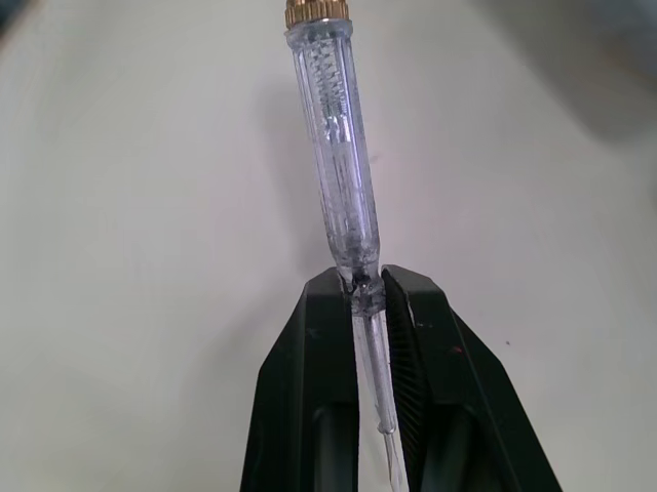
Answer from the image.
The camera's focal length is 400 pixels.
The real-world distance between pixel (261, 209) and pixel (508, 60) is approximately 7 cm.
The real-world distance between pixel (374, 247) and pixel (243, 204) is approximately 4 cm.
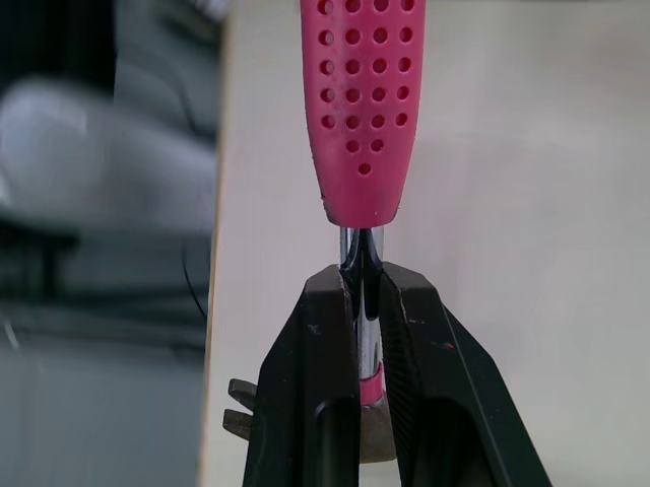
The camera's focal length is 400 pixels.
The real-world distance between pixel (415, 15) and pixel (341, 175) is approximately 3 cm.
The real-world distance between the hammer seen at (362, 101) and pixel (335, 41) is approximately 1 cm.
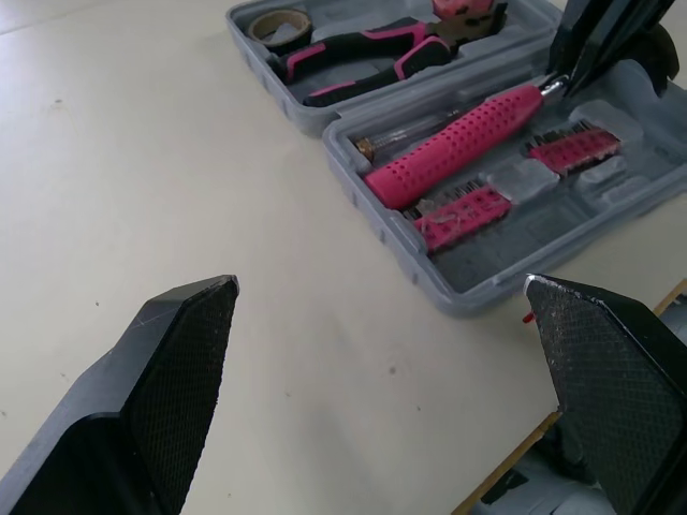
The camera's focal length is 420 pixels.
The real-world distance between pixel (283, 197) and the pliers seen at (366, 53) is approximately 11 cm.
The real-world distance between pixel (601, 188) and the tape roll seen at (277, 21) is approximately 22 cm.
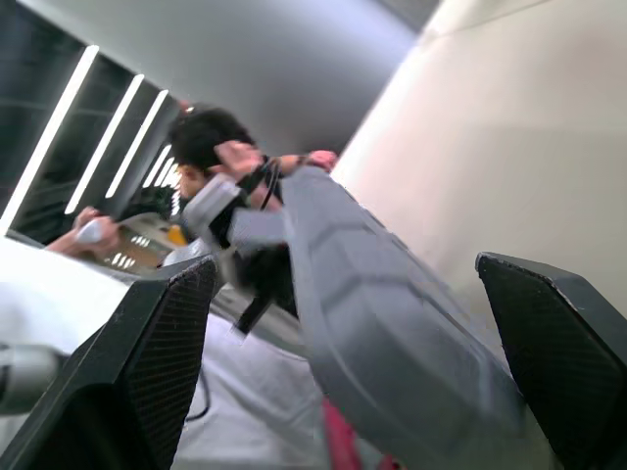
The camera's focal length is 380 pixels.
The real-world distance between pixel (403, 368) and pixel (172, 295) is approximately 5 cm.
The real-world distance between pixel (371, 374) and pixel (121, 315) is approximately 5 cm.
